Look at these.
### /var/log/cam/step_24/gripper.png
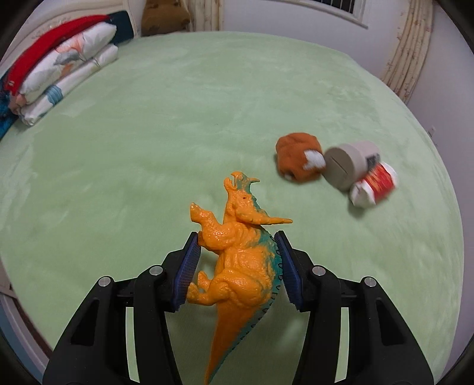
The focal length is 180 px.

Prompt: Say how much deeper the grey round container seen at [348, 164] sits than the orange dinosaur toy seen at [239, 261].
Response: 8.1 cm.

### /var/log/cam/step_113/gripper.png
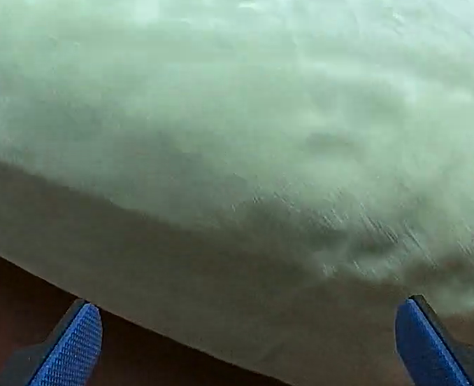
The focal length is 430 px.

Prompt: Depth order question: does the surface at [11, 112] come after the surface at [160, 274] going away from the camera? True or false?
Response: False.

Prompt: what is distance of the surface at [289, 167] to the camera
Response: 16.7 cm.

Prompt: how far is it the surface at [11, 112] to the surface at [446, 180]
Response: 20.2 cm.

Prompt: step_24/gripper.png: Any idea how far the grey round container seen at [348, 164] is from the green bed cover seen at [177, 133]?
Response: 21.6 cm.

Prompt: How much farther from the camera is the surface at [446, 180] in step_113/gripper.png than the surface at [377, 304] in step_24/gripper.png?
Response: 11.0 cm.

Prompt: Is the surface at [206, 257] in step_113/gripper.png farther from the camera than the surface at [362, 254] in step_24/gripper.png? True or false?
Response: True.

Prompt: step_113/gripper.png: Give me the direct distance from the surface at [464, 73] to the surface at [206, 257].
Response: 15.3 cm.

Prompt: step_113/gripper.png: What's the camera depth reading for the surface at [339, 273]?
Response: 17.8 cm.

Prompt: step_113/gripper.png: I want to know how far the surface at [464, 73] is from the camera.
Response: 18.1 cm.

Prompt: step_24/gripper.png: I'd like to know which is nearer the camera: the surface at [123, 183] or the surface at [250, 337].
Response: The surface at [250, 337].

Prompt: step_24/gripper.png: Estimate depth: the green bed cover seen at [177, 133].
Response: 23.4 cm.

